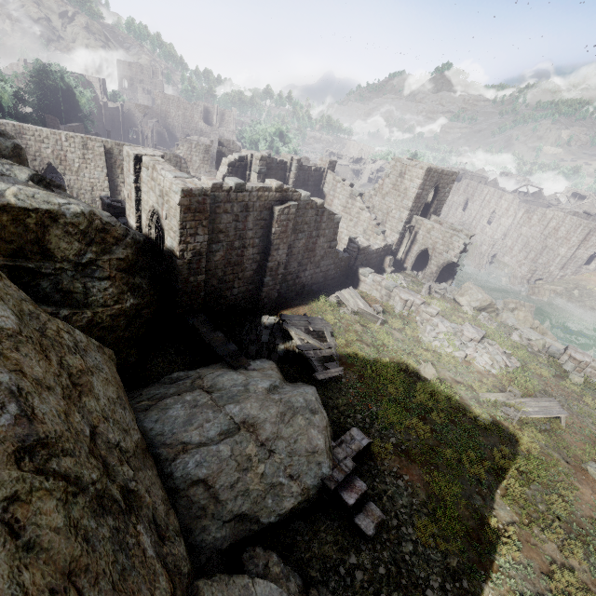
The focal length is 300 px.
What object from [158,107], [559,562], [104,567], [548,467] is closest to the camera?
[104,567]

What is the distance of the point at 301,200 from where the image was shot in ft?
53.4

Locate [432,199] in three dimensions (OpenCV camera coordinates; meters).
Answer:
(14.02, -10.24, 31.05)

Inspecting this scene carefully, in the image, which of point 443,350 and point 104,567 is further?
point 443,350

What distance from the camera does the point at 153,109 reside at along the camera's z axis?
7512 centimetres

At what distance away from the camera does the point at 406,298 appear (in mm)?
20891

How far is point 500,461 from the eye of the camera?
11.6m

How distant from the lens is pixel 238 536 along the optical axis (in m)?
7.77

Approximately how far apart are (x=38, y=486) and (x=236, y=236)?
38.9 ft

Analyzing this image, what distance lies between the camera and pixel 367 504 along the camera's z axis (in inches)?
361

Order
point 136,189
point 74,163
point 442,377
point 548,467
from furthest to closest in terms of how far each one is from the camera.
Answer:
point 74,163 → point 442,377 → point 136,189 → point 548,467

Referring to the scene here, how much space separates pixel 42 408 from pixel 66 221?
649 cm

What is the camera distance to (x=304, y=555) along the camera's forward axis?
8.01 meters

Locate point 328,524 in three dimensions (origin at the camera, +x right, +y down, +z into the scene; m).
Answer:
(0.89, 6.66, 8.75)

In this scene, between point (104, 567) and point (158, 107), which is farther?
point (158, 107)

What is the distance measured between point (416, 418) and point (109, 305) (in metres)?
12.8

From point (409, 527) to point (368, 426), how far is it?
138 inches

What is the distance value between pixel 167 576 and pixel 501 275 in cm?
5335

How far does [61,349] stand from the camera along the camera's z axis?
6.63m

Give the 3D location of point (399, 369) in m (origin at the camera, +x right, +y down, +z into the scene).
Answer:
(5.37, 3.79, 15.85)

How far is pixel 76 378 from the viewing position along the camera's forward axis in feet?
21.4

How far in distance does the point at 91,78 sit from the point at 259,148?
143 feet
